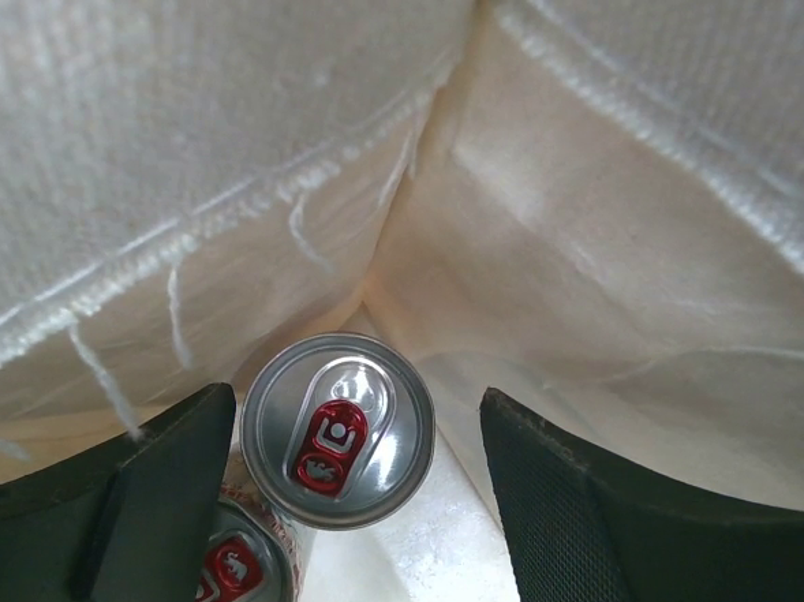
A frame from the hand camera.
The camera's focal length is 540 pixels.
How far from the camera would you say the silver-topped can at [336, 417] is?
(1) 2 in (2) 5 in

(2)

